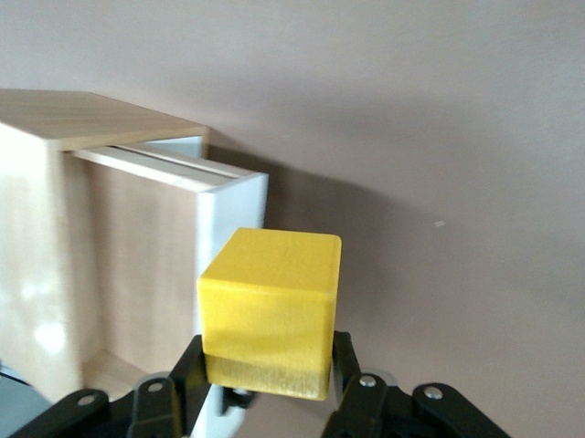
Operator: Do you think the block near (271, 311) or the spot at pixel (140, 27) is closer to the camera?
Robot: Weighing the block near (271, 311) against the spot at pixel (140, 27) for camera distance, the nearer is the block near (271, 311).
Operator: How far is the spot at pixel (199, 142) from where the picture was taken?
Robot: The estimated depth of the spot at pixel (199, 142) from the camera is 45.6 centimeters.
Operator: Tell me how far into the scene the spot at pixel (165, 343) sits, measured from the camera.
Robot: From where the picture was taken, the spot at pixel (165, 343) is about 41.1 centimeters away.
Operator: What depth does the camera see the spot at pixel (292, 418) at?
Robot: The distance from the camera to the spot at pixel (292, 418) is 54.4 centimeters.
Operator: Less than 20 centimeters between the lens and the spot at pixel (392, 127)? Reply YES or NO.
Robot: NO
